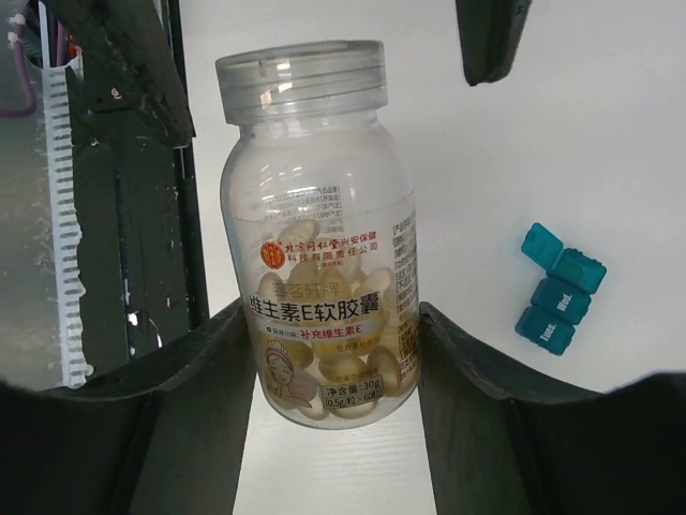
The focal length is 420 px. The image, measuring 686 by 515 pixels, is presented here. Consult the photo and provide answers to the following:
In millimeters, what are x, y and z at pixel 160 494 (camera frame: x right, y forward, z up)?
(-33, 75, -43)

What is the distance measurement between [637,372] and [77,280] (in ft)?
1.69

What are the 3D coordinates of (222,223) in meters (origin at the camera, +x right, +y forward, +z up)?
(-0.115, 0.395, 0.031)

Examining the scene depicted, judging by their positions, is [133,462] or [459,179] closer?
[133,462]

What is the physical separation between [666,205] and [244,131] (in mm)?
413

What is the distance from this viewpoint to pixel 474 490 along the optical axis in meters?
0.08

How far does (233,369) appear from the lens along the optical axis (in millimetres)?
112

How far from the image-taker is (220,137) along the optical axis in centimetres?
40.3

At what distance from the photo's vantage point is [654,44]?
1.259 ft

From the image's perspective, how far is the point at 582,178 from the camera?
37.7cm

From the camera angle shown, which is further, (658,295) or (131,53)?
(658,295)

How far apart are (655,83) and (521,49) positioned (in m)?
0.12

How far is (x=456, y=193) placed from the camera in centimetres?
38.3

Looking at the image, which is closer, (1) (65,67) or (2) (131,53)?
(2) (131,53)

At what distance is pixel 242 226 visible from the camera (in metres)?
0.10

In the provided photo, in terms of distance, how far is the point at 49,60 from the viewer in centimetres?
42.3

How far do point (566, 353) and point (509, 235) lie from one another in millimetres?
114
